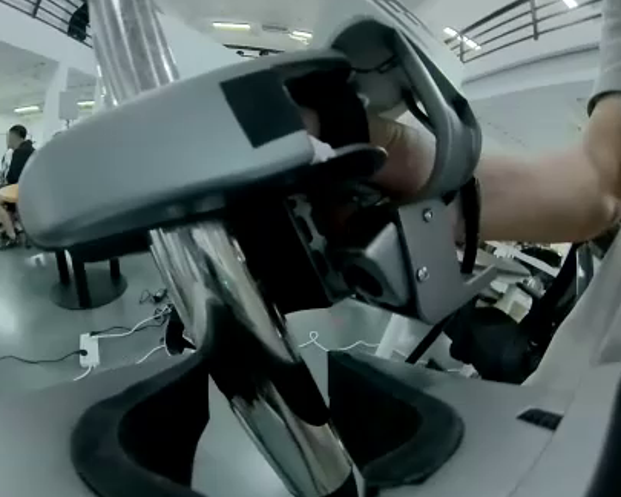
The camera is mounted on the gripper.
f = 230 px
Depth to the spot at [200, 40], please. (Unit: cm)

269.1

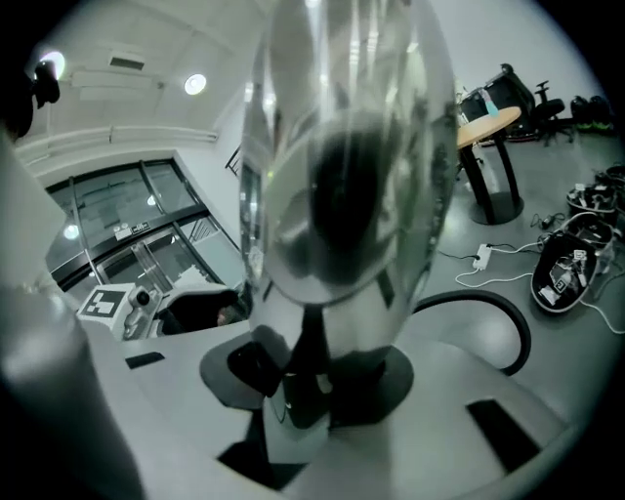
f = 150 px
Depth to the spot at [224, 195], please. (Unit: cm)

351.3

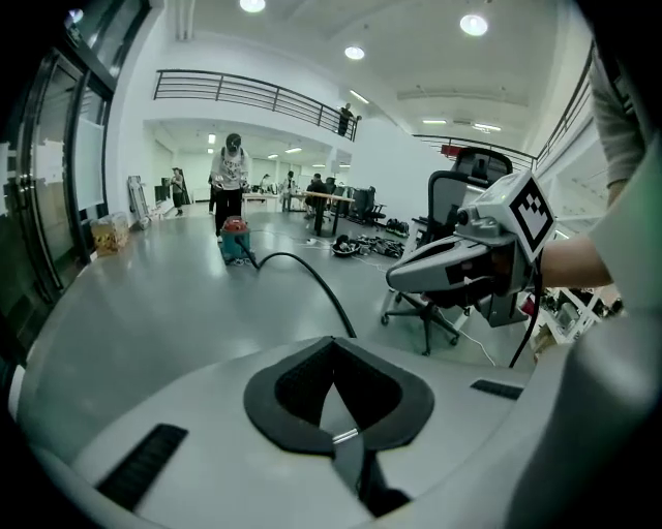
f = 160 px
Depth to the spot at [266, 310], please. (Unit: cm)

108.4

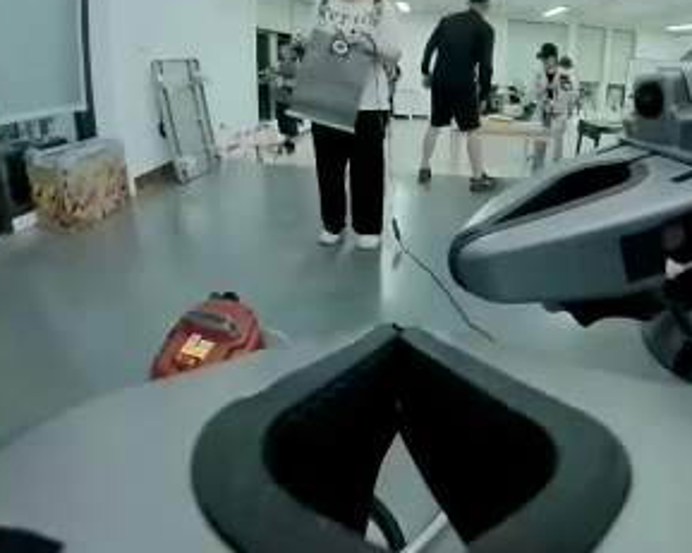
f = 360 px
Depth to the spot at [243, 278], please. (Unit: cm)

191.8

